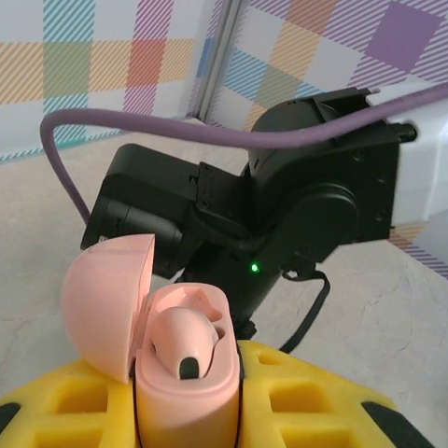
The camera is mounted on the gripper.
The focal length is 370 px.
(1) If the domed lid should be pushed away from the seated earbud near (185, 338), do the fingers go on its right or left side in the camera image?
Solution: Right.
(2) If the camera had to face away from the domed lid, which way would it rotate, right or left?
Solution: Right.
